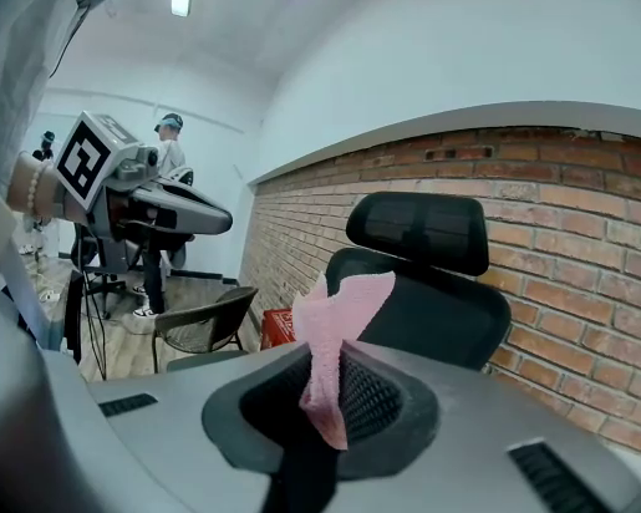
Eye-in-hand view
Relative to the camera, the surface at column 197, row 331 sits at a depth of 85.9cm.
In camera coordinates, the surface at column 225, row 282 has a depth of 260.2cm.
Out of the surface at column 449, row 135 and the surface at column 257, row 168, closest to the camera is the surface at column 449, row 135.
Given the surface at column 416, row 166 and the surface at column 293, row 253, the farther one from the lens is the surface at column 293, row 253.
